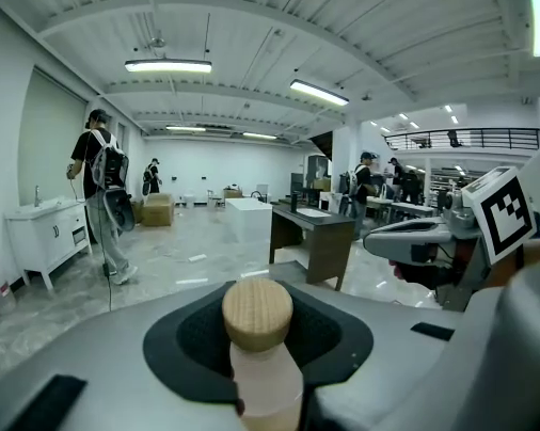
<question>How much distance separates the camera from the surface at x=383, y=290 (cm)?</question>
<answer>154.5</answer>
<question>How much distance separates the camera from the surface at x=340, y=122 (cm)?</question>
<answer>393.9</answer>
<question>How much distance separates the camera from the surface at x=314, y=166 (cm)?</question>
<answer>559.1</answer>
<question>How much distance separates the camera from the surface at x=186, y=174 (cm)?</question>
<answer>513.2</answer>
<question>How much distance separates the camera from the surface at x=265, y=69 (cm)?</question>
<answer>215.0</answer>
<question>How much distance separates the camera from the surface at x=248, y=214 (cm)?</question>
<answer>265.3</answer>
